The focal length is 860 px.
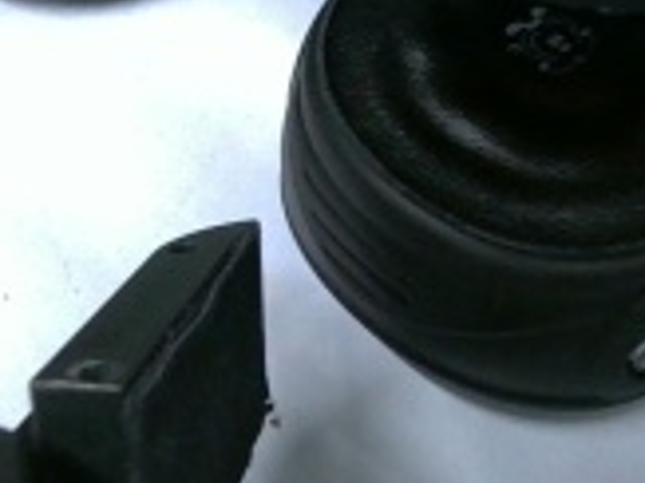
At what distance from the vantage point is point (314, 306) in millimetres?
124

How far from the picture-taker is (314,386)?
0.385 feet

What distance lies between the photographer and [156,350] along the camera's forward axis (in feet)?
0.232

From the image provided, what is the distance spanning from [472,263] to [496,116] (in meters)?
0.019

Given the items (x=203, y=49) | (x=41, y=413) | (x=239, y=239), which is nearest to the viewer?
(x=41, y=413)

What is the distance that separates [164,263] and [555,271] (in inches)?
1.62

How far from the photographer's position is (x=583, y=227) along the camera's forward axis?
9.4cm

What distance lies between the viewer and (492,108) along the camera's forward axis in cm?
10.3

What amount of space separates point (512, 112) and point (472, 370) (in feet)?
0.104

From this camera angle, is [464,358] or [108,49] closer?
[464,358]

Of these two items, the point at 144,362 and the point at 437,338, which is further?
the point at 437,338

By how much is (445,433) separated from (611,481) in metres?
0.022

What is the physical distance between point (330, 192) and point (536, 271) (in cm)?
2.6

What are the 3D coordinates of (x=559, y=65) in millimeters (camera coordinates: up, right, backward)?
(22, 30, -104)

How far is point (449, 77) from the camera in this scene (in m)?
0.106

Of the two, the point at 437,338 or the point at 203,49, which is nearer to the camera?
the point at 437,338

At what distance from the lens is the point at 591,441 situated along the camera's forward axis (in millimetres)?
110

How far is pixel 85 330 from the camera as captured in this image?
74 mm

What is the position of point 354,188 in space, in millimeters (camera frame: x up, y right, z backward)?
(6, 4, -103)

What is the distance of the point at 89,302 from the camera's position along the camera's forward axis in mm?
127

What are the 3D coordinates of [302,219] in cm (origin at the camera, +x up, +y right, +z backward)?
(0.2, -0.2, -9.8)

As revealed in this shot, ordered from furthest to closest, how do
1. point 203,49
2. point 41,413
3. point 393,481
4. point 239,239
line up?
1. point 203,49
2. point 393,481
3. point 239,239
4. point 41,413
